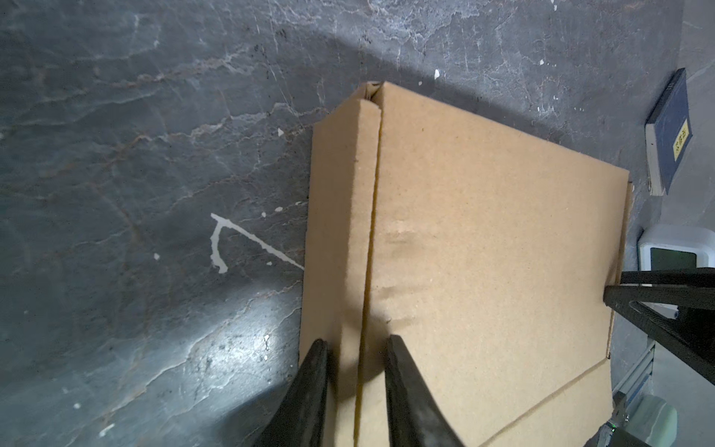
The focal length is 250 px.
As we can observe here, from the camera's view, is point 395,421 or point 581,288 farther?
point 581,288

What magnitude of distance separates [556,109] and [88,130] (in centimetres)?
34.1

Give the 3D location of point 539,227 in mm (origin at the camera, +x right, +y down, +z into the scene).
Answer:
(107, 9, 147)

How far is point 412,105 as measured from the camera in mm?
95

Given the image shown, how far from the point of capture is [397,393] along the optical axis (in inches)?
2.77

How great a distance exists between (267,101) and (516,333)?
176mm

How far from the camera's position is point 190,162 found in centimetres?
10.4

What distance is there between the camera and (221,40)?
10.5 centimetres

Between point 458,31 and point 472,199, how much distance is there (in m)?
0.127

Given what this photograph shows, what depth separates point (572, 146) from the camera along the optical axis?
0.273 m

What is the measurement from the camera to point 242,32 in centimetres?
10.9

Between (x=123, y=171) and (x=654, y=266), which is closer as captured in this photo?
(x=123, y=171)

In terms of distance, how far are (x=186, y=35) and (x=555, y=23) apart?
30.4cm

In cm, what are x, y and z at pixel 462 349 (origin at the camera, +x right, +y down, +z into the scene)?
(5.0, 6.1, 11.9)

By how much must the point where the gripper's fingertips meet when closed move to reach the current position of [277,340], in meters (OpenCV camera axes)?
(-0.040, 0.010, 0.034)

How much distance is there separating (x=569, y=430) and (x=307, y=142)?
28.1 cm

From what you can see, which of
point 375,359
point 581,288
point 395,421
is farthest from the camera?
point 581,288

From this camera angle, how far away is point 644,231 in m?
0.432

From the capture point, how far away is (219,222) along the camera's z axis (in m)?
0.111

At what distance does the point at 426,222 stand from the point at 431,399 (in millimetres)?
56

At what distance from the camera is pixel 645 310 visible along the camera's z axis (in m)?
0.204

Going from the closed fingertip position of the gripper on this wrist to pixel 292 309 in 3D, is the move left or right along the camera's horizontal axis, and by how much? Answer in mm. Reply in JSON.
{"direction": "left", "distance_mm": 33}

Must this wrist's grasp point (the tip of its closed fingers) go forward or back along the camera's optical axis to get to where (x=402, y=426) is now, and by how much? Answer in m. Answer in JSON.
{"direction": "back", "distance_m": 0.035}

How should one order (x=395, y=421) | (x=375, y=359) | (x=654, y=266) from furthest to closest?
1. (x=654, y=266)
2. (x=375, y=359)
3. (x=395, y=421)

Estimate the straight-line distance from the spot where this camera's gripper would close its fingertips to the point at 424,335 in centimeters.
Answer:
3.2

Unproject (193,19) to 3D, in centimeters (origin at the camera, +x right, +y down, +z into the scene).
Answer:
(-6.5, -7.2, 10.0)
